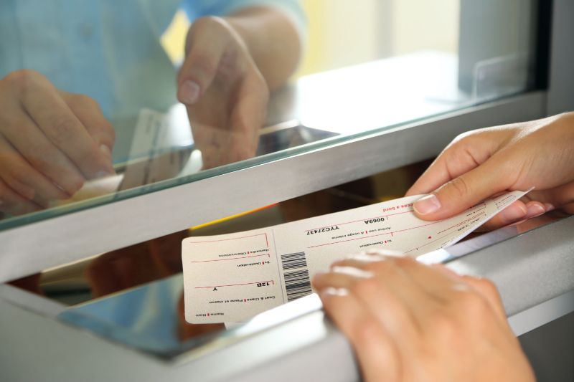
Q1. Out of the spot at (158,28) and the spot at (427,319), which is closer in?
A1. the spot at (427,319)

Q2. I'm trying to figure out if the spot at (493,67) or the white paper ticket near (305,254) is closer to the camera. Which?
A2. the white paper ticket near (305,254)

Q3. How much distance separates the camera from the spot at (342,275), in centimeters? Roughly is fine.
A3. ~43 centimeters

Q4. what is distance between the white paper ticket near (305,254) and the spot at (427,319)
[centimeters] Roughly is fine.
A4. ~10 centimeters

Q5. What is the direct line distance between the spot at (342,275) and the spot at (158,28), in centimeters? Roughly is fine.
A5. ~17 centimeters

